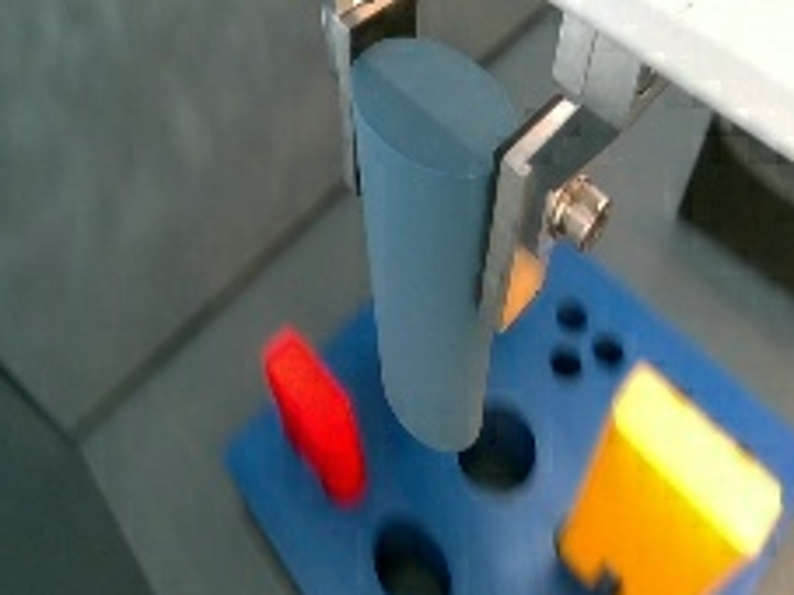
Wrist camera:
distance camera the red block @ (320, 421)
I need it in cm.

24.9cm.

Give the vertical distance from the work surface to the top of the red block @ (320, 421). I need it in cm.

10.0cm.

